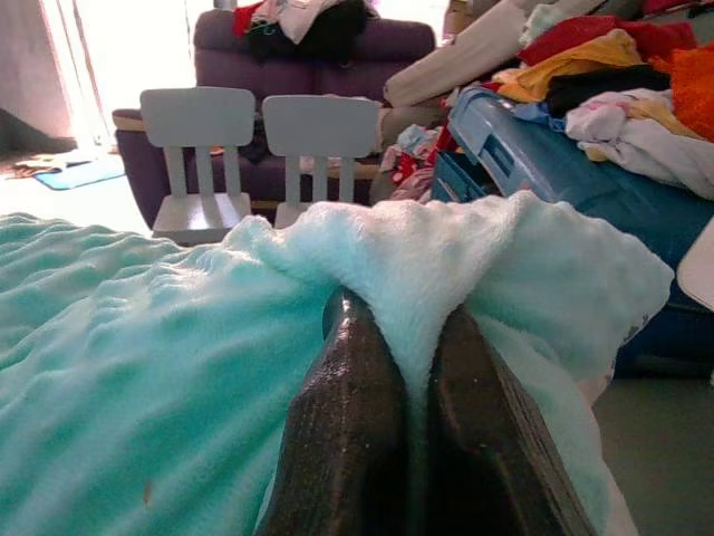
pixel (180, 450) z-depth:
86 millimetres.
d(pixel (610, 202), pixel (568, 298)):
483 millimetres.
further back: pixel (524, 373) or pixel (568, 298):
Pixel (568, 298).
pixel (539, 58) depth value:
803 millimetres.
